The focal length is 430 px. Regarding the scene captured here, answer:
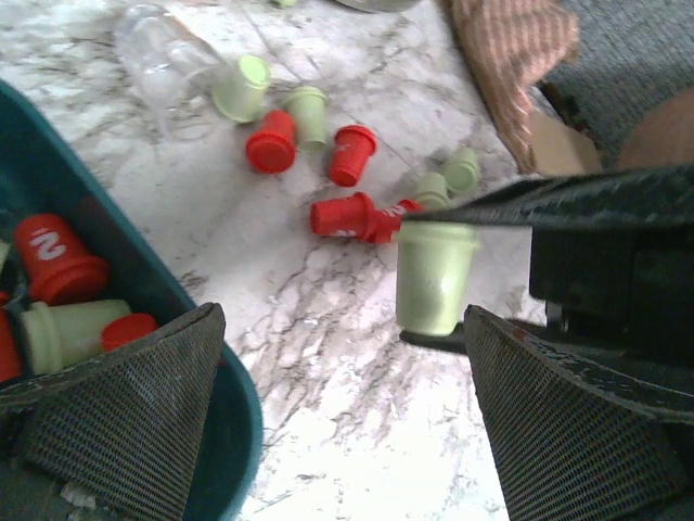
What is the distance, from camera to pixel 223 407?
8.14 inches

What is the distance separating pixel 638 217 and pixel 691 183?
1.8cm

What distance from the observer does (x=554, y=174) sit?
20.32 inches

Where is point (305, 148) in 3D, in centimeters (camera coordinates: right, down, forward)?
(-3.3, -9.1, 33.8)

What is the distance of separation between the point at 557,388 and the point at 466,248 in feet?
0.29

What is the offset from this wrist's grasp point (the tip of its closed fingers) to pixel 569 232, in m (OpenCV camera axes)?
(0.103, -0.031, 0.033)

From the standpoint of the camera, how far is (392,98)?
428 millimetres

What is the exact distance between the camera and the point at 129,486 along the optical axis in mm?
88

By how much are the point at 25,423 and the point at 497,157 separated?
0.49 metres

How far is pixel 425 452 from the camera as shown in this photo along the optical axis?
29.8 centimetres

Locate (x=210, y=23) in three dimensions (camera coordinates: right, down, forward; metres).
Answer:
(-0.113, -0.198, 0.348)

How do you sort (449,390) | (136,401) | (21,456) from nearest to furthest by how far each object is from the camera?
(21,456)
(136,401)
(449,390)

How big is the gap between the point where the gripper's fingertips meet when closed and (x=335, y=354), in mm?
147

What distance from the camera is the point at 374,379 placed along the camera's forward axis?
0.30 metres

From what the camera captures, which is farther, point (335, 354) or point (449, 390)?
point (449, 390)

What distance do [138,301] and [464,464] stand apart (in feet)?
0.82

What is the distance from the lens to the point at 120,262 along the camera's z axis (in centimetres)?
20.6

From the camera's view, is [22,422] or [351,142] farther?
[351,142]

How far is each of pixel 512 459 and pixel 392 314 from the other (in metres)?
0.22

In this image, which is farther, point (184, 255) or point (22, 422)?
point (184, 255)

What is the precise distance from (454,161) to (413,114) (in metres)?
0.08

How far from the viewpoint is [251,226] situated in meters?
0.30

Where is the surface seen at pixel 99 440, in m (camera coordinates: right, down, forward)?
(-0.046, 0.033, 0.078)

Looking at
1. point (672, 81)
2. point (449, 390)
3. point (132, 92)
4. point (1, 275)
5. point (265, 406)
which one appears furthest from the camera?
point (672, 81)

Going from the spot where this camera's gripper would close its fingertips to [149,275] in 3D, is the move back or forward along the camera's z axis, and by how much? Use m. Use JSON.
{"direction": "forward", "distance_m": 0.047}

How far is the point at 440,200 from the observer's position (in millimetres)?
358

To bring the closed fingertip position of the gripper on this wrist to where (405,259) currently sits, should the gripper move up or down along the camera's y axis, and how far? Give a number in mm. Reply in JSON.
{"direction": "up", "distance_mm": 19}
